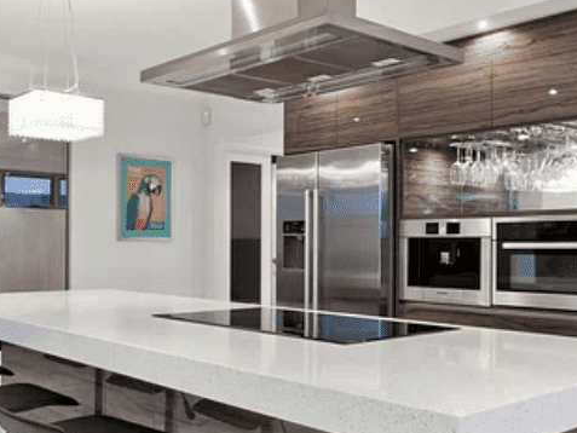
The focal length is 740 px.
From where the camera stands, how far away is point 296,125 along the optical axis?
500cm

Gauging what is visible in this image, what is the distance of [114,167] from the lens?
6.45 metres

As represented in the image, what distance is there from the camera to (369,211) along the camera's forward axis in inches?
170

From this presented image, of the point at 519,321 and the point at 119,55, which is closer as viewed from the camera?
the point at 519,321

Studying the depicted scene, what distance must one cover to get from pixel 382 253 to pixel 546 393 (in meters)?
3.03

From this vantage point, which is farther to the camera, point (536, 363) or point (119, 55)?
point (119, 55)

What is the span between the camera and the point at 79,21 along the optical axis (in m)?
4.85

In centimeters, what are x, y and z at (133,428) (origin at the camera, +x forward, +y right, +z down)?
(204, -41, 58)

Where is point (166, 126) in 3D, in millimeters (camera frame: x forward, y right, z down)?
(6808, -1065, -790)

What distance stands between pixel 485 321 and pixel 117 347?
2.36 meters

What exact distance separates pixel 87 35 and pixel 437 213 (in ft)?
8.75

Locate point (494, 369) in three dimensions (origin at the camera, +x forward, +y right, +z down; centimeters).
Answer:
(150, 43, 32)

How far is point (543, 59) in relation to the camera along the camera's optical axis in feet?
11.8

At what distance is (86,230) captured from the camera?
20.5 ft

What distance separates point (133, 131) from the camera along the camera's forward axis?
6617mm

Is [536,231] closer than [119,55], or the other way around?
[536,231]

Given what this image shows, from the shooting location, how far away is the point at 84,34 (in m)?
5.14

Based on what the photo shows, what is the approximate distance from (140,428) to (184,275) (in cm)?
485

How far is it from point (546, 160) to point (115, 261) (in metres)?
3.94

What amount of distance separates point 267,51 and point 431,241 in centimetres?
199

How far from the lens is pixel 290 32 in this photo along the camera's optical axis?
2255 millimetres

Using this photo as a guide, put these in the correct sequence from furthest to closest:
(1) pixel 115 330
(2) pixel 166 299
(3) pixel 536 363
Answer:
(2) pixel 166 299, (1) pixel 115 330, (3) pixel 536 363

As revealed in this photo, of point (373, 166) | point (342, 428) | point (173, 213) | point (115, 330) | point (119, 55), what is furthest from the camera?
point (173, 213)
